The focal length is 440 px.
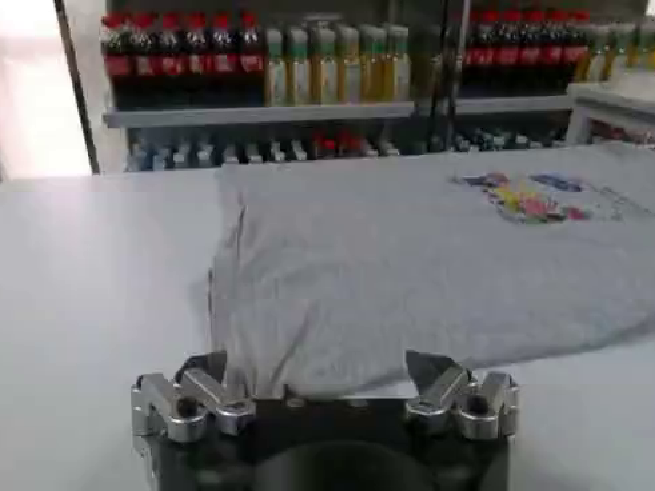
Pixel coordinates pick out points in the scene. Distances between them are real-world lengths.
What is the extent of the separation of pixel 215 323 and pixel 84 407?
8.4 centimetres

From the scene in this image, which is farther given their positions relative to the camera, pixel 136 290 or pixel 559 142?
pixel 559 142

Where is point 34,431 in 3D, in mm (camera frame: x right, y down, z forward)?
(-134, 85, 188)

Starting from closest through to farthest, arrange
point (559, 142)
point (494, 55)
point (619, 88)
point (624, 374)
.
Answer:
point (624, 374), point (619, 88), point (494, 55), point (559, 142)

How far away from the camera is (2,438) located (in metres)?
0.183

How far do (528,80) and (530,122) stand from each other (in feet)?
0.840

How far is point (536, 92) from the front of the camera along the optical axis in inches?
55.33

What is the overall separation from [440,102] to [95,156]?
94.9 centimetres

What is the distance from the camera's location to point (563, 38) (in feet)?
4.479

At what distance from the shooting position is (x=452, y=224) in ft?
1.327

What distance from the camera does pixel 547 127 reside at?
163.0 cm

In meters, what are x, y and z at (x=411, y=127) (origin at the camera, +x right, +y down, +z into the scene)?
(0.259, -0.367, 1.400)

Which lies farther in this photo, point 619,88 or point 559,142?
point 559,142

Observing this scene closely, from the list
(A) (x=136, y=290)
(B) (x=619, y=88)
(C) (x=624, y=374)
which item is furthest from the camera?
(B) (x=619, y=88)

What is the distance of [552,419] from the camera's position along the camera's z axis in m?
0.210

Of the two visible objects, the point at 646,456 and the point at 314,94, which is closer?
the point at 646,456

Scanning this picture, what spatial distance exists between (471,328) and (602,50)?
149.7cm

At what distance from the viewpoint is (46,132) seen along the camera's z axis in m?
1.732

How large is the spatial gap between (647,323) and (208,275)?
0.931 ft

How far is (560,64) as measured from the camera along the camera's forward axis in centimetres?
139.5

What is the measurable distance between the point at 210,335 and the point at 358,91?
1161 millimetres

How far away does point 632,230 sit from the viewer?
1.319 ft

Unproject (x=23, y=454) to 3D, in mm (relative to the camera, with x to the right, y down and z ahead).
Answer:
(-131, 90, 177)
